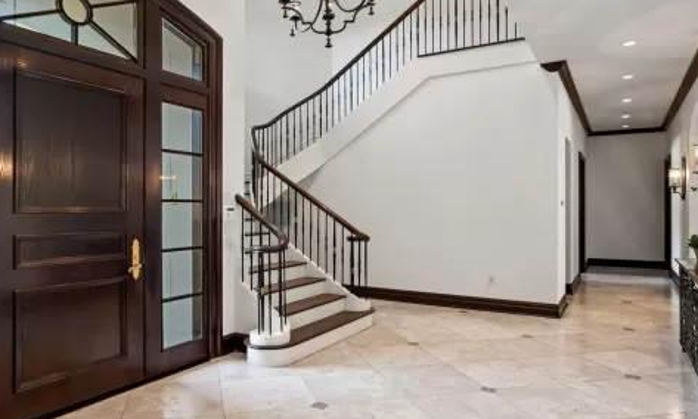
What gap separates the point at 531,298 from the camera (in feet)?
20.5

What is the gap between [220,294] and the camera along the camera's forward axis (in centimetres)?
428

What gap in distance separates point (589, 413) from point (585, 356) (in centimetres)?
140

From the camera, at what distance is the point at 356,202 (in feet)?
23.9

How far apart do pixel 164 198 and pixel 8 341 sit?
1.46m

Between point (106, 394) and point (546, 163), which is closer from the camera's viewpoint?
point (106, 394)

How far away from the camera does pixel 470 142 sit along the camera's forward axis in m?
6.52

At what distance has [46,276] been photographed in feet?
9.63

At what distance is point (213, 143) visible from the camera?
4.22 meters

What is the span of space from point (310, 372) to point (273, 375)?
303 mm

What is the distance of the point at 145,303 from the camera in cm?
358

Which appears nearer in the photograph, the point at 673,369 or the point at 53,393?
the point at 53,393

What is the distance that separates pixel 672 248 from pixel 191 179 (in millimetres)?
9595

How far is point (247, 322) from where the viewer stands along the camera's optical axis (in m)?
4.49

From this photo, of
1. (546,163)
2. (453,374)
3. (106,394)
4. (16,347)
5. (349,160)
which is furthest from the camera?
(349,160)

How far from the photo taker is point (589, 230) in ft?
37.4

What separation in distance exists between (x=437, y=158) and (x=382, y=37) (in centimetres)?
208

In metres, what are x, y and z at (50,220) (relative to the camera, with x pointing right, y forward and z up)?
(-1.87, 2.95, -0.07)

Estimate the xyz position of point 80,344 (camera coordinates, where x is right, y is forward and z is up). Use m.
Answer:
(-1.78, 3.14, -0.89)

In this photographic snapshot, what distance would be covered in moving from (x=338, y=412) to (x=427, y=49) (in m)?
6.19

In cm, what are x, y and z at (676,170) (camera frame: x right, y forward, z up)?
(491, 785, 60)

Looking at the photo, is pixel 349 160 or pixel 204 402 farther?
pixel 349 160

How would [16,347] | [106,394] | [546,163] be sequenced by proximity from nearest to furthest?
[16,347]
[106,394]
[546,163]
